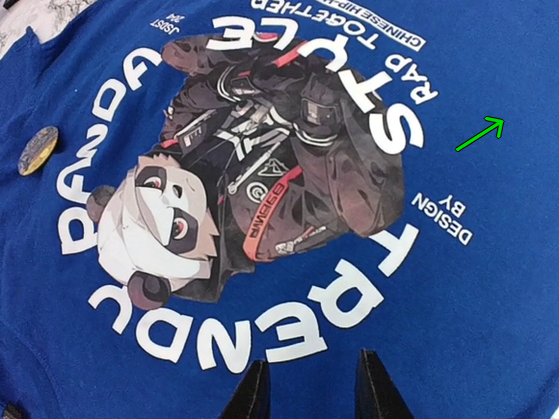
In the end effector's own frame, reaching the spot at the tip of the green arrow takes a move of 117 mm to the right, 59 mm up and 108 mm forward.
